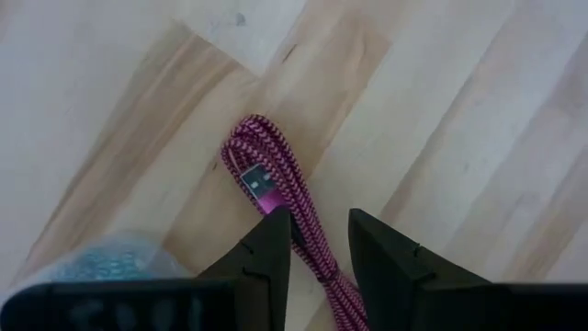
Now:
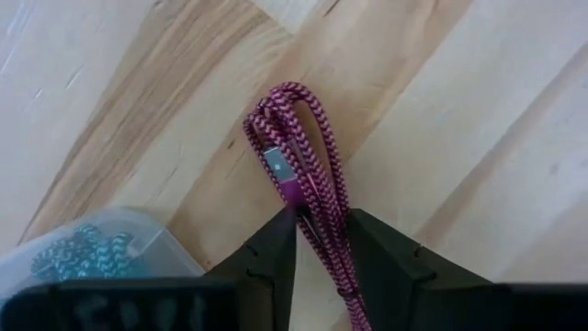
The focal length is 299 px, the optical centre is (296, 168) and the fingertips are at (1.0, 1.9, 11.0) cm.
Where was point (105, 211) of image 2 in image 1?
[104, 237]
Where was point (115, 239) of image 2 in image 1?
[117, 259]
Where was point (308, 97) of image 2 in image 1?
[272, 128]
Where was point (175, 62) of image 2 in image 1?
[164, 102]
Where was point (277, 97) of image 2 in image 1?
[250, 123]
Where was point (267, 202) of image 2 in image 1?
[246, 216]
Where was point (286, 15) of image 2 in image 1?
[253, 62]
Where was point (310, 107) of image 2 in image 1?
[274, 136]
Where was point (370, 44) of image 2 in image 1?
[319, 82]
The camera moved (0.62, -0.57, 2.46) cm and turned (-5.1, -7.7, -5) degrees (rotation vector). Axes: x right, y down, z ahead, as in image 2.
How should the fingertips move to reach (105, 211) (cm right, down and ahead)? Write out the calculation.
In image 1: (104, 237)
Lens distortion: small
With the camera's turn undone = (104, 237) rotated by (5.1, 7.7, 5) degrees = (155, 192)
Disparity in x = 155 − 105 = 50 px
Pixels from centre = 155 − 296 = -141 px
Depth = (focal length × move right − pixels from centre × move ahead) / disparity = (299 × 0.62 − (-141) × 2.46) / 50 = (185.38 − (-346.86)) / 50 = 532.24 / 50 = 10.6 cm
Right of the camera = (x − centre x) × depth / focal length = (105 − 296) × 10.6 / 299 = -6.8 cm
Down from the camera = (y − centre y) × depth / focal length = (211 − 168) × 10.6 / 299 = 1.5 cm
Offset = (right, down, depth) − fingertips = (-6.8, 1.5, 10.6) − (1.0, 1.9, 11.0) = (-7.8, -0.4, -0.4) cm
Would closing now pinch that exact spot? no
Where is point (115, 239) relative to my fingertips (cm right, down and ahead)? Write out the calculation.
In image 1: (117, 259)
Lens distortion: small
With the camera's turn undone = (117, 259) rotated by (5.1, 7.7, 5) degrees = (165, 213)
Disparity in x = 165 − 115 = 50 px
Pixels from centre = 165 − 296 = -131 px
Depth = (focal length × move right − pixels from centre × move ahead) / disparity = (299 × 0.62 − (-131) × 2.46) / 50 = (185.38 − (-322.26)) / 50 = 507.64 / 50 = 10.2 cm
Right of the camera = (x − centre x) × depth / focal length = (115 − 296) × 10.2 / 299 = -6.2 cm
Down from the camera = (y − centre y) × depth / focal length = (239 − 168) × 10.2 / 299 = 2.4 cm
Offset = (right, down, depth) − fingertips = (-6.2, 2.4, 10.2) − (1.0, 1.9, 11.0) = (-7.2, 0.5, -0.8) cm
Would closing now pinch that exact spot? no
